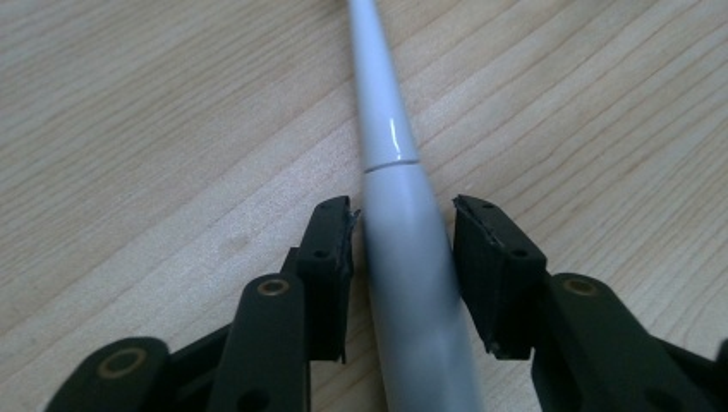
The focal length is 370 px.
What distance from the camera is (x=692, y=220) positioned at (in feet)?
0.383

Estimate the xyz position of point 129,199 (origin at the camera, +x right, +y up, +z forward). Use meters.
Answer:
(-0.070, 0.002, 0.111)

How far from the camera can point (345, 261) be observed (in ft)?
0.266

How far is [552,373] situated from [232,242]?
0.088m

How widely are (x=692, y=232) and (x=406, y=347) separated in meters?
0.103

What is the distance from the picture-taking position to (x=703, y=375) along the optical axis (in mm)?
57

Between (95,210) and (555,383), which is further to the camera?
(95,210)

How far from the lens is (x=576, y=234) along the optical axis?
11.5cm

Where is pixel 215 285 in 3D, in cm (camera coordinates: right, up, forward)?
(-4.4, -2.4, 11.0)

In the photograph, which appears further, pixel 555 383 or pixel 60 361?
pixel 60 361

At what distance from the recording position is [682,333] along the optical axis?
0.115m

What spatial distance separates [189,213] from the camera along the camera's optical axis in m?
0.111

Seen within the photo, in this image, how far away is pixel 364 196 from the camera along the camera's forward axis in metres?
0.092

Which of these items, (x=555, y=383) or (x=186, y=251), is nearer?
(x=555, y=383)

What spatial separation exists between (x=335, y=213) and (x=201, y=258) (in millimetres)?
51

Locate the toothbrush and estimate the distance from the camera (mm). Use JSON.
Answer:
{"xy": [412, 275], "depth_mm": 83}

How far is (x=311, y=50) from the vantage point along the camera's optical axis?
11.6 centimetres

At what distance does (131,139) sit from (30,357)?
0.070 metres
